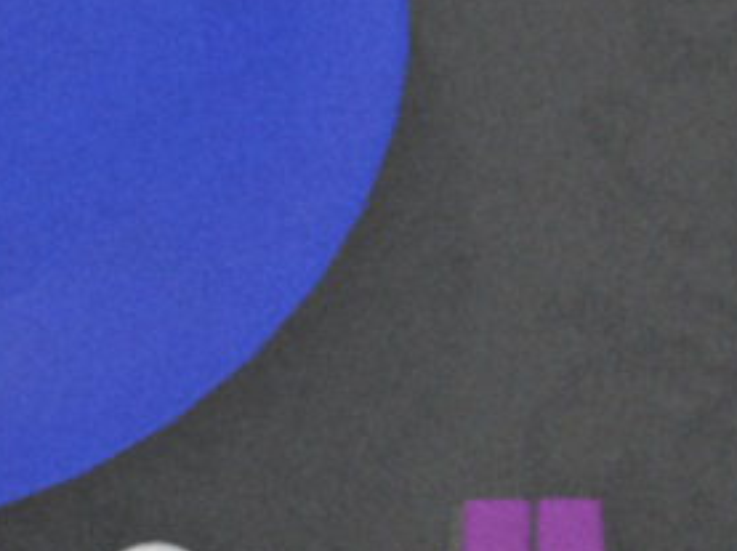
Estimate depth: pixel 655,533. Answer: I'd say 27.8 cm.
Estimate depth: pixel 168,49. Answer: I'd say 31.6 cm.
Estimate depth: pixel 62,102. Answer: I'd say 31.1 cm.
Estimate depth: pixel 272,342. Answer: I'd say 29.5 cm.
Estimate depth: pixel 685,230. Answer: I'd say 30.1 cm.
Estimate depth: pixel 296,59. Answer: I'd say 30.4 cm.
